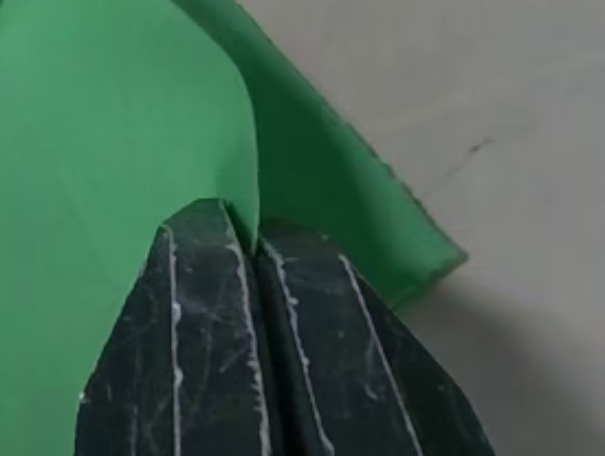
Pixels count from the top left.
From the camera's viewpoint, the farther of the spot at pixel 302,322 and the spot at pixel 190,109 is the spot at pixel 190,109.
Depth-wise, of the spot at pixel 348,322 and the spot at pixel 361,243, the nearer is the spot at pixel 348,322.
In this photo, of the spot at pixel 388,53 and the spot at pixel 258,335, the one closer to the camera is the spot at pixel 258,335.
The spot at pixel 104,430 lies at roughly 64 millimetres from the camera.
